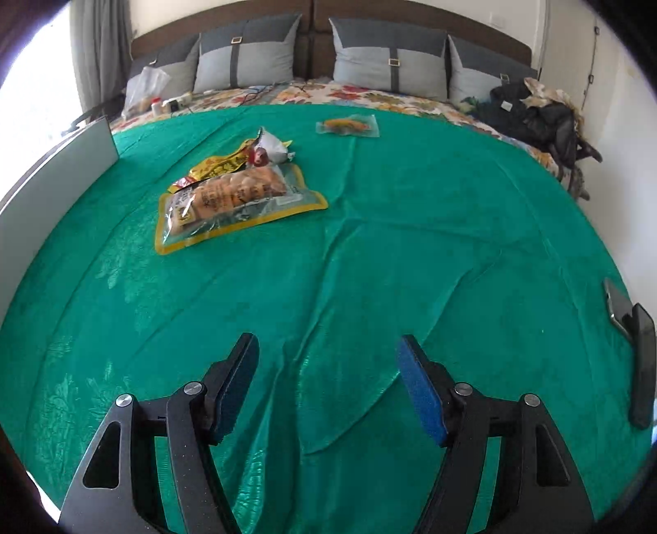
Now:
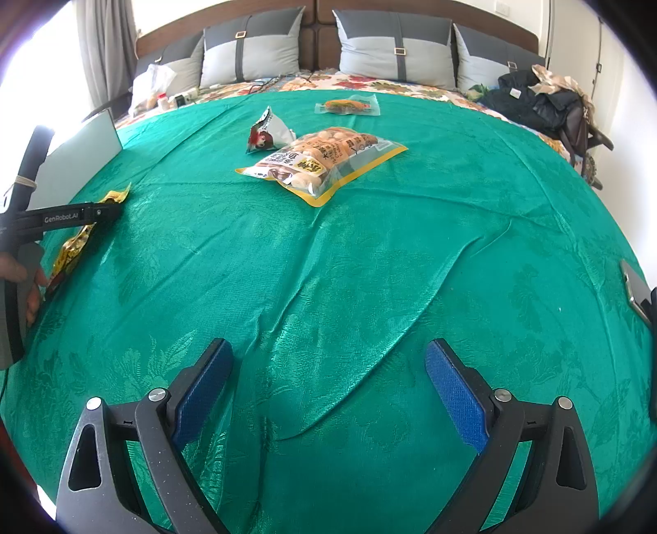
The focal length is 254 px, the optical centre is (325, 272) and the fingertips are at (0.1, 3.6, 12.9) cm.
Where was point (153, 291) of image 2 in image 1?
[172, 320]
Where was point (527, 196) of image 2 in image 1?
[517, 222]
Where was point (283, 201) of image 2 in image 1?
[293, 231]
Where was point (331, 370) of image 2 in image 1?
[351, 392]
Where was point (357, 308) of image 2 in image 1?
[368, 338]
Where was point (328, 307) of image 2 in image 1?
[344, 337]
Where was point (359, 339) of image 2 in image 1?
[373, 365]
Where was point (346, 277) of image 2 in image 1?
[357, 309]
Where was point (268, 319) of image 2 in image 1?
[292, 348]
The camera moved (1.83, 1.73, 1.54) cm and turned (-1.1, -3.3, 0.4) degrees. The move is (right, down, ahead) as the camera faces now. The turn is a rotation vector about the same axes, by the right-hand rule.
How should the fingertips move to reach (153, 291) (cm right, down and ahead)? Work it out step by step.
Same point in image 1: (172, 320)
Lens distortion: too large to triangulate
Depth ≈ 13.9 cm
Right of the camera ≈ -11.3 cm
Down from the camera ≈ 1.3 cm
From the fingertips = (right, down, depth) − fingertips = (-11.3, 1.3, 13.9) − (0.1, 3.6, 12.9) = (-11.4, -2.3, 1.0) cm
If I closed now, would that point be between the fingertips? no
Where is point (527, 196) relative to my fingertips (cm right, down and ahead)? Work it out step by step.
Same point in image 1: (517, 222)
Lens distortion: too large to triangulate
Depth ≈ 19.8 cm
Right of the camera ≈ 21.7 cm
Down from the camera ≈ -8.2 cm
From the fingertips = (right, down, depth) − fingertips = (21.7, -8.2, 19.8) − (0.1, 3.6, 12.9) = (21.6, -11.8, 6.9) cm
If I closed now, would that point be between the fingertips? no
